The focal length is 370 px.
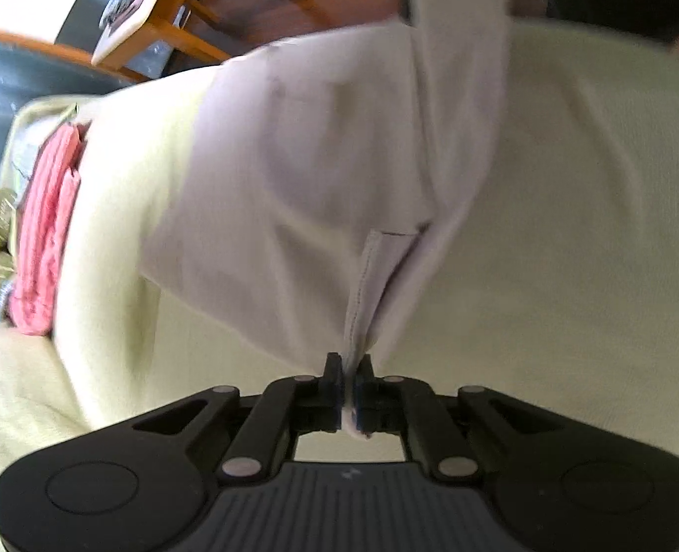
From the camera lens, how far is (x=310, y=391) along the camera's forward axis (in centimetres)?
10.9

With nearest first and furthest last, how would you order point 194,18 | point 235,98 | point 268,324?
point 268,324
point 235,98
point 194,18

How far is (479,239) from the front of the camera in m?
0.18

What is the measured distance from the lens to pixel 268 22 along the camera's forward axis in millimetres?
936

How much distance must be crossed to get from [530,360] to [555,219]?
70 mm

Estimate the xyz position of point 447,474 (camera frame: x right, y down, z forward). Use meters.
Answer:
(0.018, 0.034, 0.056)

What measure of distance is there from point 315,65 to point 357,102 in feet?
0.19

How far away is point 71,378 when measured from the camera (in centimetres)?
52.9

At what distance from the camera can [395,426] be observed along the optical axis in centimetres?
10.5

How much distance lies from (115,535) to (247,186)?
26.2 cm

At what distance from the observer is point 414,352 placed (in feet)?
0.63

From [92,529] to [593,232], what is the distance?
201mm

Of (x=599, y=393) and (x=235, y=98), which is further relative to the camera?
(x=235, y=98)

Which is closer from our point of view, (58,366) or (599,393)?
(599,393)

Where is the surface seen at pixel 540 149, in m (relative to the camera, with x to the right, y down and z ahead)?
(0.102, -0.065, 0.162)

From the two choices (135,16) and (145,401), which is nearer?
(145,401)

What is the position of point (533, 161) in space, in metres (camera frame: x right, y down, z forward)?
(0.098, -0.058, 0.163)

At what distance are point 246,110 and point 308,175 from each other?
113 millimetres

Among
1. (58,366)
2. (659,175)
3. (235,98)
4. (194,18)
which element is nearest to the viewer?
(659,175)

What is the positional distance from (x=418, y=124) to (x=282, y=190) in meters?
0.10

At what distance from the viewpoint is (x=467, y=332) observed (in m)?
0.18

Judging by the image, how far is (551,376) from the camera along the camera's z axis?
15.2 cm

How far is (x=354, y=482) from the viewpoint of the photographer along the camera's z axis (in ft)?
0.18
